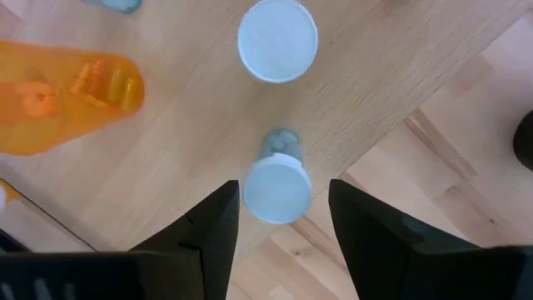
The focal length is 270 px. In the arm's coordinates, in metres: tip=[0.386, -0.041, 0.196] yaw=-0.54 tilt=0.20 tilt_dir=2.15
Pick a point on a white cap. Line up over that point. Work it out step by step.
White cap: at (279, 187)
Spot straight below the gripper: (291, 194)
Offset right in the picture ~ -0.005 m
Offset up in the picture ~ 0.004 m
Picture right, in the arm's axes = (cos(yaw), sin(yaw)) = (cos(-0.54), sin(-0.54)) = (0.858, -0.514)
Picture up, in the arm's axes = (-sin(yaw), cos(yaw)) = (0.514, 0.858)
Move = offset right * picture right + offset up * picture up = -0.005 * (0.858, -0.514) + 0.004 * (0.514, 0.858) = (-0.002, 0.006) m
New position = tip + move = (0.386, -0.041) + (-0.002, 0.006) = (0.384, -0.035) m
Distance to move = sqrt((-0.002)**2 + 0.006**2) = 0.006 m
Lined up before moving (within 0.02 m)? 0.006 < 0.02, so yes
